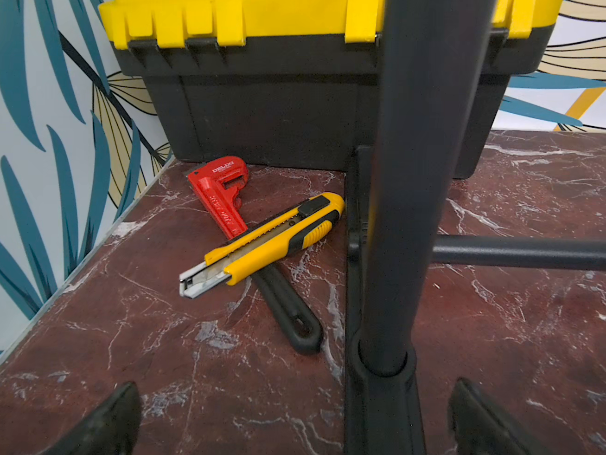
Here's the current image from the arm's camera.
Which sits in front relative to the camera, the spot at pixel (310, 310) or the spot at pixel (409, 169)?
Pretty sure it's the spot at pixel (409, 169).
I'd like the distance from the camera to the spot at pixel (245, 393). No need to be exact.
Roughly 0.19 m from the viewpoint.
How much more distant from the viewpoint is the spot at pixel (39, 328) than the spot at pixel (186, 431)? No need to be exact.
Looks like 0.05 m.
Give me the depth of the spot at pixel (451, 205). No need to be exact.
0.29 m or so.
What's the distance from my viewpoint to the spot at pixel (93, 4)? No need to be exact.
Roughly 0.31 m.
